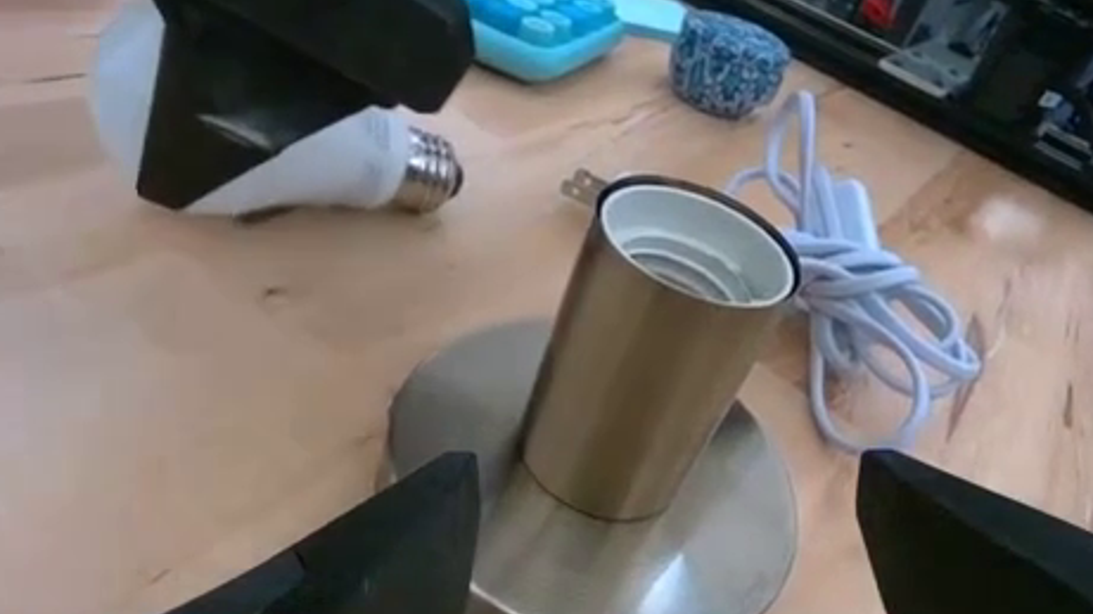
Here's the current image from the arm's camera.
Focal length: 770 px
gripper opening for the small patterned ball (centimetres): 6
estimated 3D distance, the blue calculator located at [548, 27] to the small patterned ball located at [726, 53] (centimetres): 9
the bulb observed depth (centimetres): 23
